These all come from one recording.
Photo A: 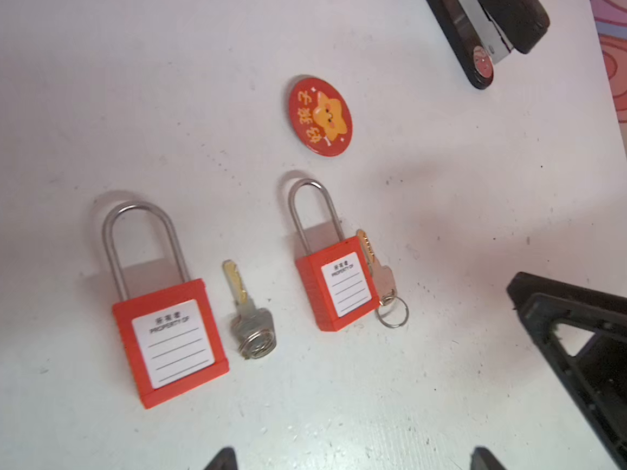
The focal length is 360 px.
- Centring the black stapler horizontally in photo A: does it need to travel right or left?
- left
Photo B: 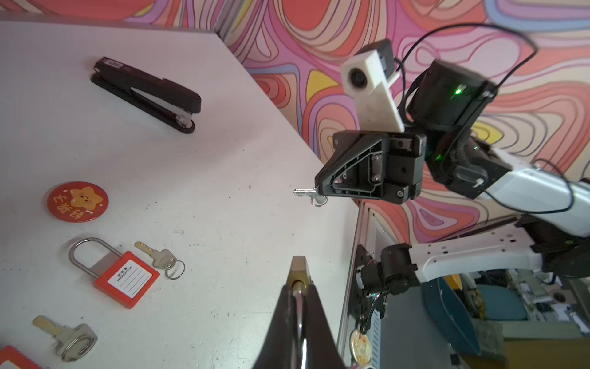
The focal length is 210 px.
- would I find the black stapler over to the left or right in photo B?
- left
